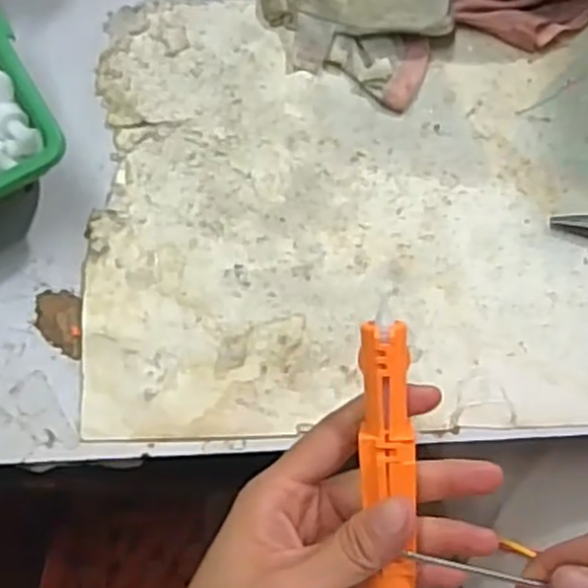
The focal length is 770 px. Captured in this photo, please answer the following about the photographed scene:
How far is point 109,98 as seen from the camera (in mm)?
378

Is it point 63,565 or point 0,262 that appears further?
point 63,565

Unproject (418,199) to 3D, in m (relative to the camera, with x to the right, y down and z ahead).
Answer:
(0.059, -0.043, 0.359)

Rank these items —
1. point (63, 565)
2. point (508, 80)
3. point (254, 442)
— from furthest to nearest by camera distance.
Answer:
1. point (63, 565)
2. point (508, 80)
3. point (254, 442)

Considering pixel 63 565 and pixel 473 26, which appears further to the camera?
pixel 63 565

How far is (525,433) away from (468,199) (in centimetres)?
11.1

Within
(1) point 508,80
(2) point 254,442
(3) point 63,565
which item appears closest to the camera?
(2) point 254,442

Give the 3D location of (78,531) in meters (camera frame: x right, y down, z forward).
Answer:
(-0.241, 0.273, 0.898)

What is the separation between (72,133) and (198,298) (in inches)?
3.81

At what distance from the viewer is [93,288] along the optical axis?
353 millimetres

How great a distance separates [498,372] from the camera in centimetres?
33.5

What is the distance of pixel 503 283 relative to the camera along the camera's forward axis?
346mm

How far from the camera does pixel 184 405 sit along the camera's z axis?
0.34 metres

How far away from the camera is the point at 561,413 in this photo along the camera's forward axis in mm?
328

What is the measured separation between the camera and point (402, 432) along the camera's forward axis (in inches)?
10.59

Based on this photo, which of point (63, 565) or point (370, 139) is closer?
point (370, 139)

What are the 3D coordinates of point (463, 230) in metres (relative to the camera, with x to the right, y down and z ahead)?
(0.079, -0.029, 0.353)

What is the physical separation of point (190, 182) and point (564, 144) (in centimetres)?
17.7

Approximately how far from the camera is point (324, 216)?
35.9 centimetres

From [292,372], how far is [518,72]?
181mm

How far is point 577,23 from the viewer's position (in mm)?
373

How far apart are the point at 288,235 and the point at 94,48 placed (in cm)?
12.8

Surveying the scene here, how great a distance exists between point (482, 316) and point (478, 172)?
0.07 metres
